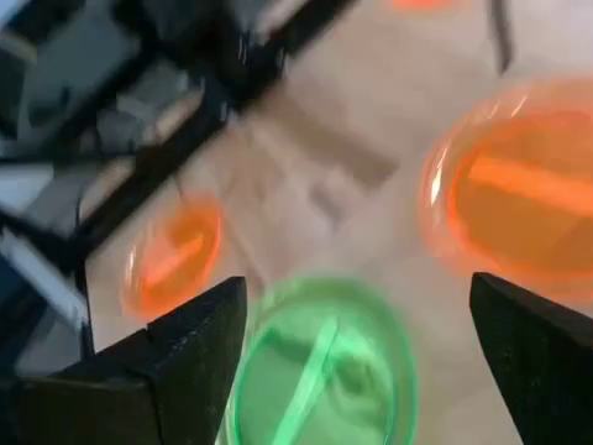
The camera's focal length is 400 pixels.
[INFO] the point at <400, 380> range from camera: 236 millimeters
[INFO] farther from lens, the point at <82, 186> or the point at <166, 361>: the point at <82, 186>
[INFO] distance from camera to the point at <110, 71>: 821 millimeters
